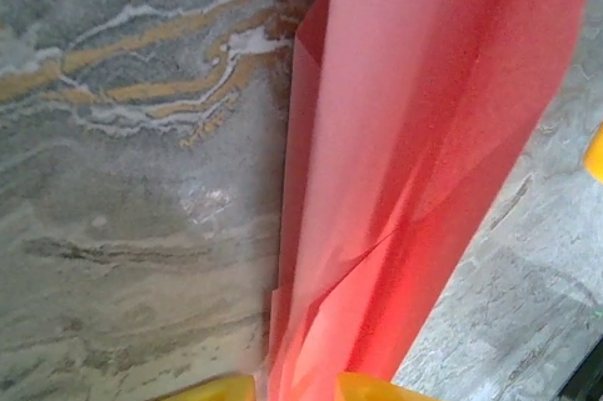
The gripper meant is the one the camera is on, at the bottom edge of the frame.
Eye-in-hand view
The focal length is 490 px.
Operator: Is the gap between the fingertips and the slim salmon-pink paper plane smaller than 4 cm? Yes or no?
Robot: No.
